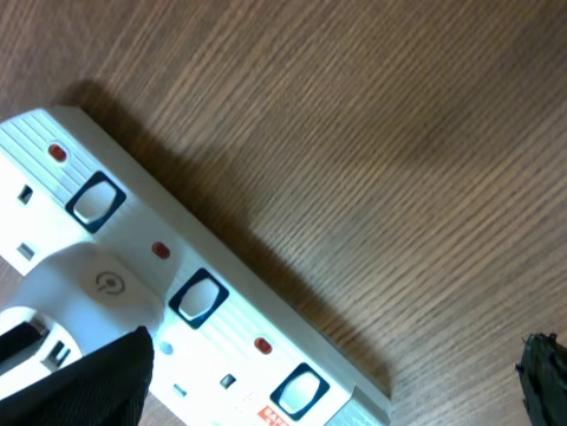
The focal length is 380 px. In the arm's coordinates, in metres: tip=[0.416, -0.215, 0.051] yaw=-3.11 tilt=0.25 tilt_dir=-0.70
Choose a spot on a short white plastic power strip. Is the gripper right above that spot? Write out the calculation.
Short white plastic power strip: at (59, 191)
Where the gripper would land: (367, 257)
Offset right in the image ≈ -0.118 m
Offset up in the image ≈ 0.027 m
Image right, in the arm's axes = (cos(yaw), sin(yaw)) = (cos(-3.11), sin(-3.11)) = (-1.000, -0.032)
Image up, in the arm's axes = (-sin(yaw), cos(yaw)) = (0.032, -1.000)
Move = offset right · image right + offset up · image up = -0.118 · (-1.000, -0.032) + 0.027 · (0.032, -1.000) = (0.119, -0.023) m
Target = tip + move = (0.416, -0.215) + (0.119, -0.023) = (0.535, -0.238) m
Distance to move = √(0.119² + (-0.023)²) = 0.121 m
Lined up (within 0.02 m)? 0.121 ≥ 0.02, so no
